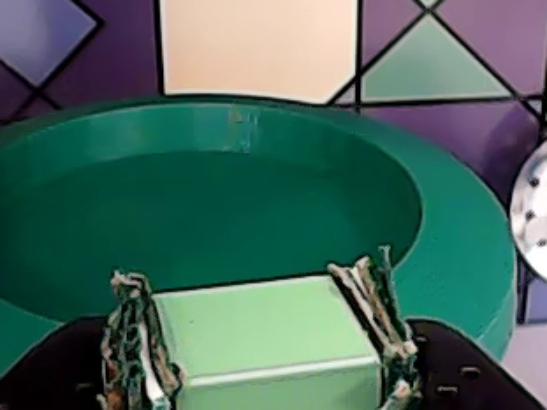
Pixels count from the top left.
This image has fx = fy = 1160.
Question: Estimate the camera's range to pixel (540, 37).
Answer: 348 mm

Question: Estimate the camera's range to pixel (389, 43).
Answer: 348 mm

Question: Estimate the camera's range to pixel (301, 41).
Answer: 346 mm

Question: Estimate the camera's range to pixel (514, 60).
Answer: 352 mm

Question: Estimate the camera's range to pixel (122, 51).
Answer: 346 mm

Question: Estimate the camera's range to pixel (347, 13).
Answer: 343 mm

